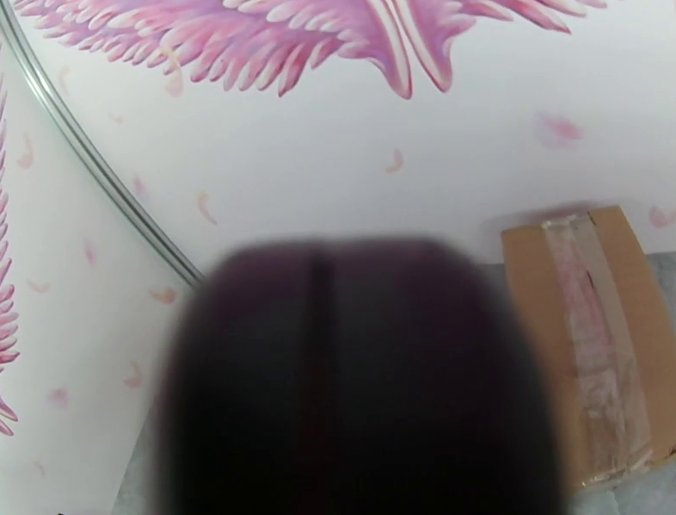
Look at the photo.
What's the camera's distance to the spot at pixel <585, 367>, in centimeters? 19.0 centimeters
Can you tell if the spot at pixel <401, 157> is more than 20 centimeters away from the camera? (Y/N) Y
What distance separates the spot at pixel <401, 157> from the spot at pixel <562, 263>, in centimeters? 22.5 centimeters
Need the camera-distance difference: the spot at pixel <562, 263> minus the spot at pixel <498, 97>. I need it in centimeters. -5.9 centimeters
